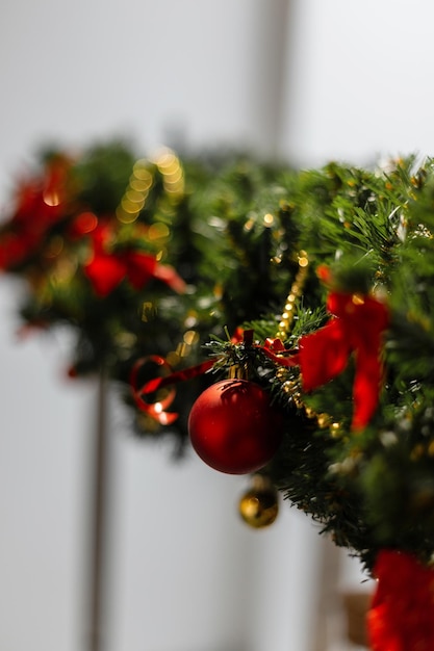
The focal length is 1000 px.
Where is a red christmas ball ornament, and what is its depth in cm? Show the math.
Location: (235, 426)
Edge pixels: (212, 385), (257, 469)
Span in pixels = sqrt((257 - 212)^2 + (469 - 385)^2) = 95 px
Physical span ≈ 6.0 cm
Depth = focal length * physical span / span in pixels = 1000 * 6.0 / 95 = 63.2 cm
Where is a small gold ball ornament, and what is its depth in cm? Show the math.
Location: (259, 503)
Edge pixels: (256, 528), (263, 475)
Span in pixels = sqrt((263 - 256)^2 + (528 - 475)^2) = 53 px
Physical span ≈ 3.9 cm
Depth = focal length * physical span / span in pixels = 1000 * 3.9 / 53 = 73.6 cm
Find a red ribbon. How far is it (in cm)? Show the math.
Location: (188, 373)
Edge pixels: (134, 396), (280, 342)
Span in pixels = sqrt((280 - 134)^2 + (396 - 342)^2) = 156 px
Physical span ≈ 10.9 cm
Depth = focal length * physical span / span in pixels = 1000 * 10.9 / 156 = 69.9 cm
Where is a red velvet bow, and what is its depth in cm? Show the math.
Location: (345, 342)
Edge pixels: (349, 294), (353, 428)
Span in pixels = sqrt((353 - 349)^2 + (428 - 294)^2) = 134 px
Physical span ≈ 7.6 cm
Depth = focal length * physical span / span in pixels = 1000 * 7.6 / 134 = 56.7 cm
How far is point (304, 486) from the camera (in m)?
0.63
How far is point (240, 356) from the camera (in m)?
0.65
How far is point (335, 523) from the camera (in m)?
0.62
